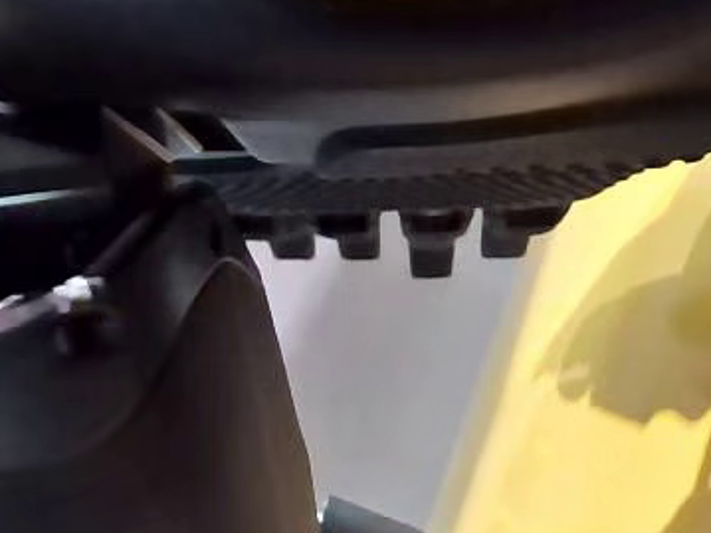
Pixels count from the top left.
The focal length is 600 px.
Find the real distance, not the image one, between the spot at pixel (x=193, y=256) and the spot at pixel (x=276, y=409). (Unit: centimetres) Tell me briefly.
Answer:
roughly 2.3 centimeters
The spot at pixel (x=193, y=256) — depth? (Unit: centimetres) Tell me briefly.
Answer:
Looks like 6.2 centimeters.
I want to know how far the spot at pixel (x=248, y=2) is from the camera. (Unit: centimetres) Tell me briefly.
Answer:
Approximately 5.2 centimeters.
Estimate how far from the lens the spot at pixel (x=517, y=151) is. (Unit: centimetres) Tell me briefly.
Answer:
I'd estimate 6.9 centimeters.
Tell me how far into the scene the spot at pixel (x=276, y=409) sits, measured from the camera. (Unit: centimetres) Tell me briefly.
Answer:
Close to 7.3 centimeters.
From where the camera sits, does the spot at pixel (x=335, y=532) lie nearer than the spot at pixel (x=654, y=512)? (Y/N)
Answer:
Y
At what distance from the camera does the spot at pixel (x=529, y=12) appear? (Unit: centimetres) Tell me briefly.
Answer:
I'd estimate 5.3 centimeters.
